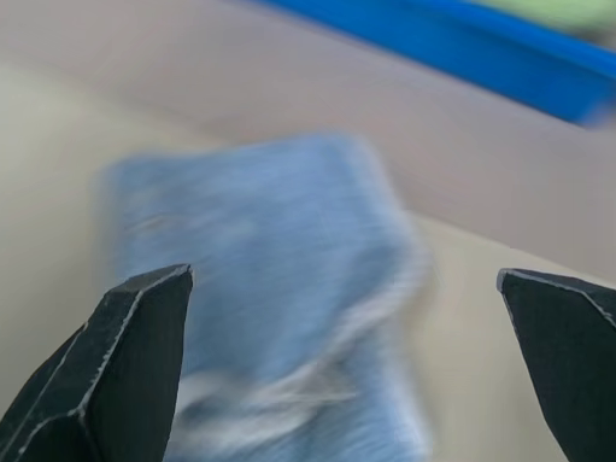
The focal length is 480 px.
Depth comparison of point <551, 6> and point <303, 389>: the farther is point <551, 6>.
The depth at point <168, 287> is 3.3 in.
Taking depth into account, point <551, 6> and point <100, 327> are 13.8 in apart.
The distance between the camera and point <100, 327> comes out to 2.7 in.
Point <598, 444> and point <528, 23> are 12.4 in apart.
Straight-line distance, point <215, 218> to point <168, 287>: 5.0 in.
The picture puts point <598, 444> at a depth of 2.8 in.
